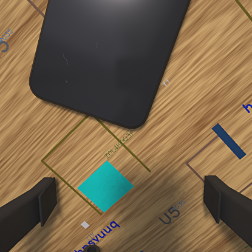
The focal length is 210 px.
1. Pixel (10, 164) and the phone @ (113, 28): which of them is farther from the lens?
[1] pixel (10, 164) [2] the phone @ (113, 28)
1
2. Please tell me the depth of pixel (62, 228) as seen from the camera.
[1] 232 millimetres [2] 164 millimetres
2
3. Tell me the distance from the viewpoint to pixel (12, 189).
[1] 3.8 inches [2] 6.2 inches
2
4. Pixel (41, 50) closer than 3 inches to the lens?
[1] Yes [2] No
2
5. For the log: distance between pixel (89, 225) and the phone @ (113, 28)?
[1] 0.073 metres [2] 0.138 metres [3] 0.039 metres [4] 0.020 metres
2
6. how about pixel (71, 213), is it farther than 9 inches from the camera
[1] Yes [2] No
2
